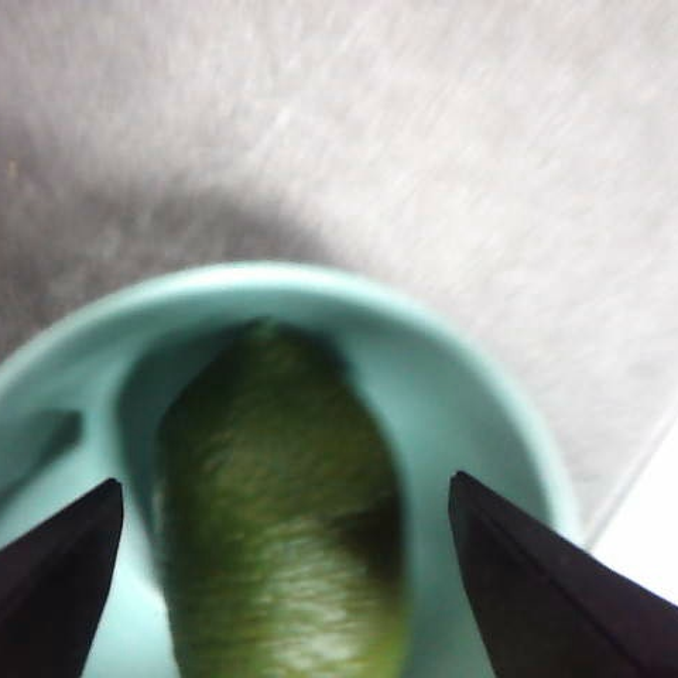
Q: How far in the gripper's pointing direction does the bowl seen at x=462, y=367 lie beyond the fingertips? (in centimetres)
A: 1.1cm
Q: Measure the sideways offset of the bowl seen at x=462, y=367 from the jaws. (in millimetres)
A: Right 33mm
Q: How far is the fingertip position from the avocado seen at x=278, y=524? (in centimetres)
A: 1.0cm
